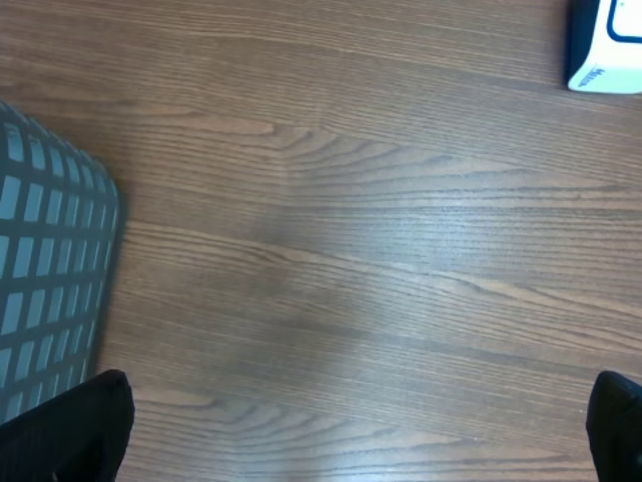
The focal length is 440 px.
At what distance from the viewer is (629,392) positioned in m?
0.077

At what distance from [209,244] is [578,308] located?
1.265 ft

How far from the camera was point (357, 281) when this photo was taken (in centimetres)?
44.3

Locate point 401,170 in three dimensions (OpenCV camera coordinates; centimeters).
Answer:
(8.4, -7.3, 44.5)

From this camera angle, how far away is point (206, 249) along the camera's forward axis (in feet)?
1.491

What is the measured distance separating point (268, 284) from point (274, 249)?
0.036m

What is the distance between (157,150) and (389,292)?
0.281 meters

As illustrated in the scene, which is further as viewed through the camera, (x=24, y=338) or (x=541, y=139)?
(x=541, y=139)

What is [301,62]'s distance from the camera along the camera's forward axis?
458 millimetres

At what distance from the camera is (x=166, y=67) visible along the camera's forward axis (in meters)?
0.467

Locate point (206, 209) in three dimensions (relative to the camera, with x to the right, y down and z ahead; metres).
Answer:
(-0.116, -0.032, 0.457)

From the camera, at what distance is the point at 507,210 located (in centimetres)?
43.6

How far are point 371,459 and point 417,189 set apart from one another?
279 millimetres

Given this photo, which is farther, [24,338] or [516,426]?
[516,426]

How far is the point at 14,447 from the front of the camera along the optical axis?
2.61 inches

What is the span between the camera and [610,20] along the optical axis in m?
0.370

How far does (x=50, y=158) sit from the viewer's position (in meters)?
0.309

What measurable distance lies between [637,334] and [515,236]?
6.38 inches

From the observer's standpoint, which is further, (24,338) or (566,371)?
(566,371)

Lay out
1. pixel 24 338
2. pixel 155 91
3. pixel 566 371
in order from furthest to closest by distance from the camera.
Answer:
pixel 155 91
pixel 566 371
pixel 24 338

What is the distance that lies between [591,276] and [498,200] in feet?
0.411

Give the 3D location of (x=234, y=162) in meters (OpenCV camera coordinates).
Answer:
(-0.088, -0.081, 0.457)

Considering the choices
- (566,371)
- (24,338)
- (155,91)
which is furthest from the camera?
(155,91)
